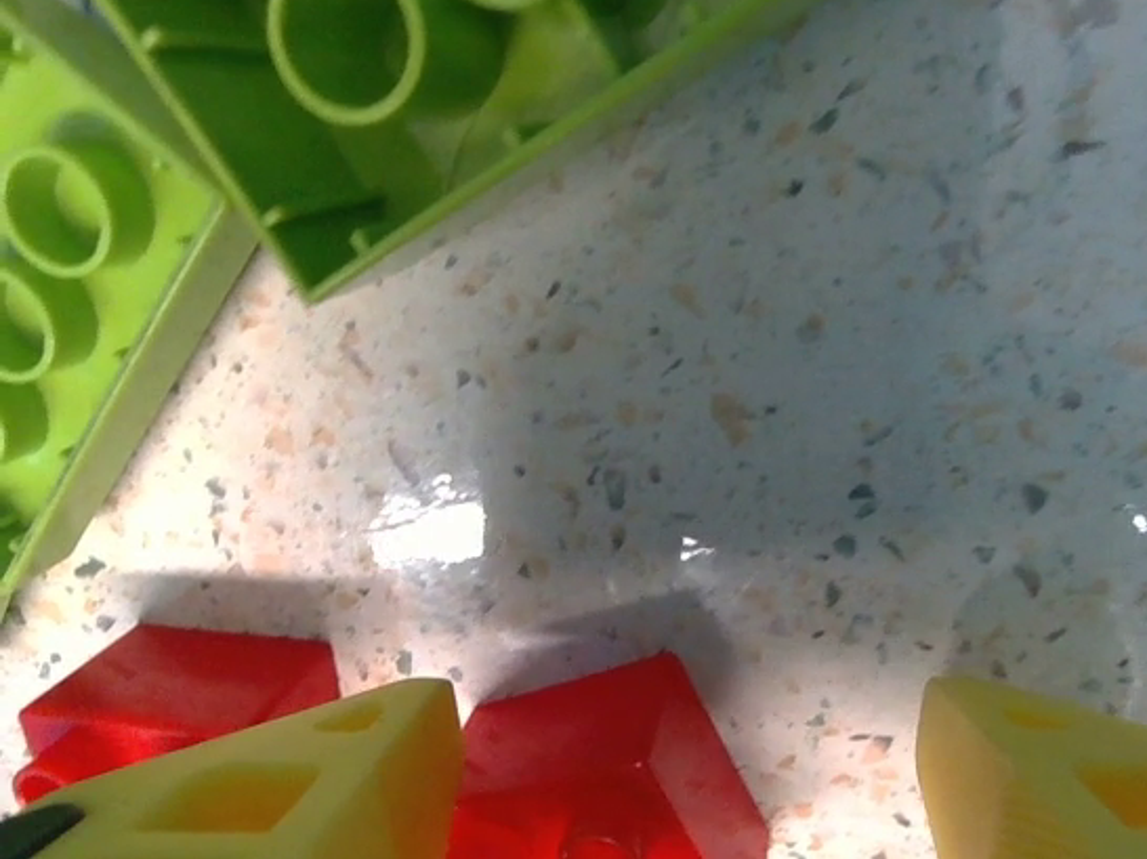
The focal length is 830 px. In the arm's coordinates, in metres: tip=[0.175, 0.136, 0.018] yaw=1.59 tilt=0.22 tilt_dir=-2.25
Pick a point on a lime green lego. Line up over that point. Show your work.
Lime green lego: pixel (370, 64)
Spot straight below the gripper: (689, 710)
Offset right in the image ~ -0.027 m
Offset up in the image ~ 0.070 m
Image right, in the arm's axes = (cos(yaw), sin(yaw)) = (cos(1.59), sin(1.59)) = (-0.019, 1.000)
Image up, in the arm's axes = (-sin(yaw), cos(yaw)) = (-1.000, -0.019)
Move = offset right * image right + offset up * image up = -0.027 * (-0.019, 1.000) + 0.070 * (-1.000, -0.019) = (-0.069, -0.028) m
New position = tip + move = (0.175, 0.136) + (-0.069, -0.028) = (0.106, 0.108) m
Distance to move = sqrt((-0.069)**2 + (-0.028)**2) = 0.074 m
Lined up before the move (within 0.02 m)? 0.074 >= 0.02, so no
